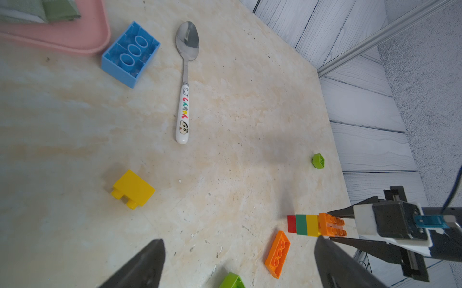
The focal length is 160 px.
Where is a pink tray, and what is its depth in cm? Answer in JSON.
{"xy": [80, 36], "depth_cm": 16.3}
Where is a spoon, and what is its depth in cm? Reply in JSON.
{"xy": [186, 39], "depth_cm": 24.3}
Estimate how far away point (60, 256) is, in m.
0.126
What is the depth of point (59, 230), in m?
0.129
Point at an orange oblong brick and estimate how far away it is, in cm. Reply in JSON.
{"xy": [275, 261], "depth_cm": 26.7}
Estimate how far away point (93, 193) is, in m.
0.147
